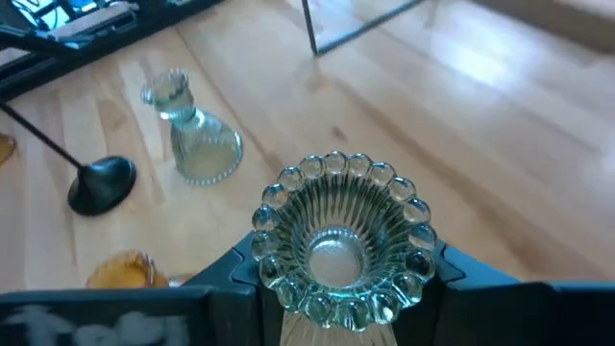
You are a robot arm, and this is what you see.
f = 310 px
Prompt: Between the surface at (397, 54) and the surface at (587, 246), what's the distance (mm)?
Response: ~255mm.

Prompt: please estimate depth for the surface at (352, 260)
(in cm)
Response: ~8.4cm.

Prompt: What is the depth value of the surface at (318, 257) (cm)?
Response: ~8.6cm.

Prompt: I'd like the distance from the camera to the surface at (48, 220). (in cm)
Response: ~30.3cm.

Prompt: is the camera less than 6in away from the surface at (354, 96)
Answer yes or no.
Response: No.

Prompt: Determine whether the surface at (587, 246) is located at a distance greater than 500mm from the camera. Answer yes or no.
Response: No.

